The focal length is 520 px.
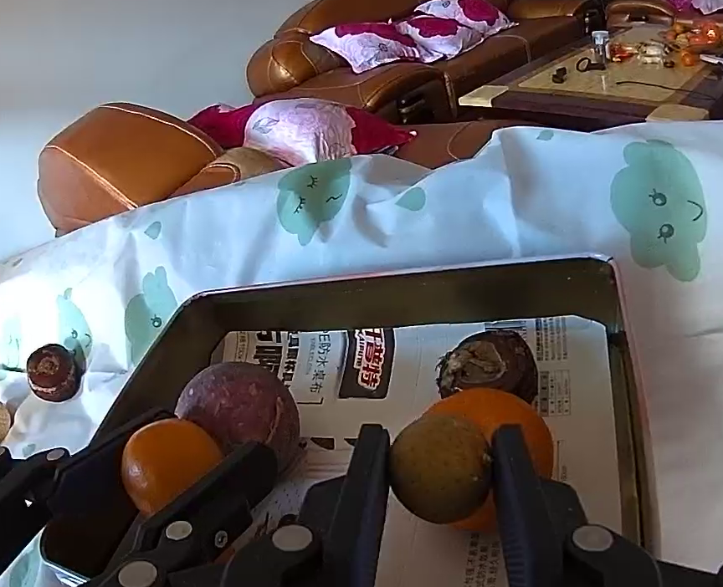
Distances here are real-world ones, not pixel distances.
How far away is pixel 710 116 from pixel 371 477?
1443 millimetres

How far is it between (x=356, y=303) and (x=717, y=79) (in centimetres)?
163.3

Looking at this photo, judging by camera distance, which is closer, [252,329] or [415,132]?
[252,329]

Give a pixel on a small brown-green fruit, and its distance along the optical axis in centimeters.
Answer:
(440, 468), 10.5 centimeters

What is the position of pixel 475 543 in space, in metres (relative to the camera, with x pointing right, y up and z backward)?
(0.035, -0.082, -0.151)

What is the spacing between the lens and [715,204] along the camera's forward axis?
18.2cm

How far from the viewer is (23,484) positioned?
0.410ft

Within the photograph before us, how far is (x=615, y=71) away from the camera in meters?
1.428

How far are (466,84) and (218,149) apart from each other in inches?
54.58

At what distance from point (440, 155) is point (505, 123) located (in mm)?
238

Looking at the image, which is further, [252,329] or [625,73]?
[625,73]

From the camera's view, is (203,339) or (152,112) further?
(152,112)

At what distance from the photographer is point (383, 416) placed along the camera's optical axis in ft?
0.685

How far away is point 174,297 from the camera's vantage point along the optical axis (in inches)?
11.53

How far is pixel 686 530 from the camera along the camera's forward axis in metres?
0.125

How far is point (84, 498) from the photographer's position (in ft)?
0.463

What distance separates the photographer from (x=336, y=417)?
216 mm

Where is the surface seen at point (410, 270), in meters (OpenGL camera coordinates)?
(0.020, 0.009, -0.208)
